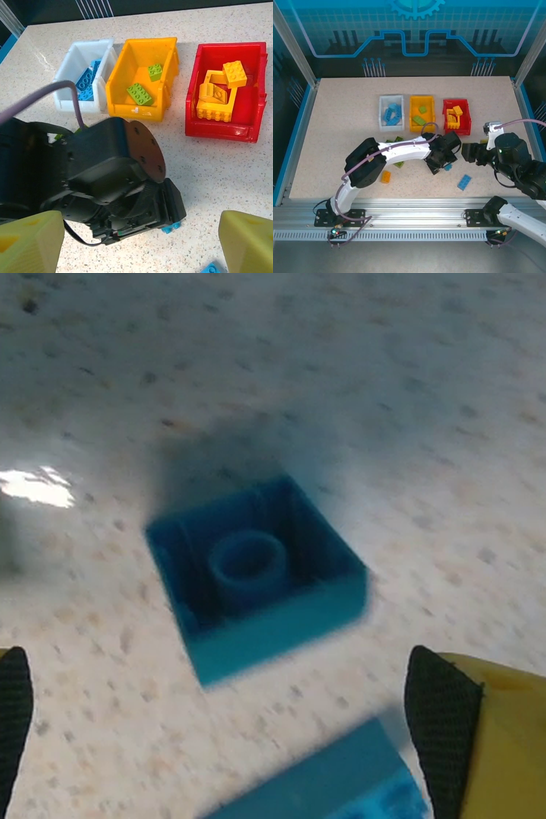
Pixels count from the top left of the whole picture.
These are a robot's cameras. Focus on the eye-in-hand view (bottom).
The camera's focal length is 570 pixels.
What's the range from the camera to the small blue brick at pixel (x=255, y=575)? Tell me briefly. About 0.101 m.
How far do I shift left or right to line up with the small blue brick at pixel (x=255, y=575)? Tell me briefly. Should be 0.006 m right.
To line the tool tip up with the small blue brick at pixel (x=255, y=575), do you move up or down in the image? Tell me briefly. Up, in its own frame.
